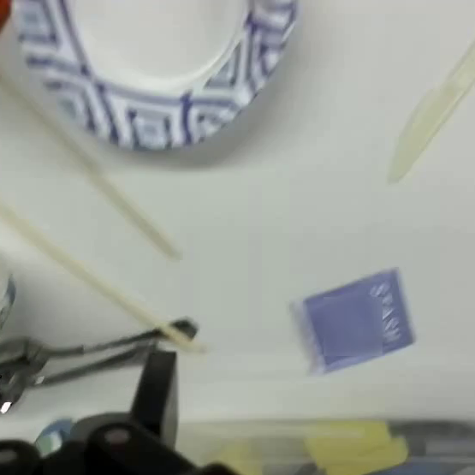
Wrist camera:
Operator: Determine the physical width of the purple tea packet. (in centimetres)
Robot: 7.6 cm
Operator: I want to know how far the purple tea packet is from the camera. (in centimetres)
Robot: 46.4 cm
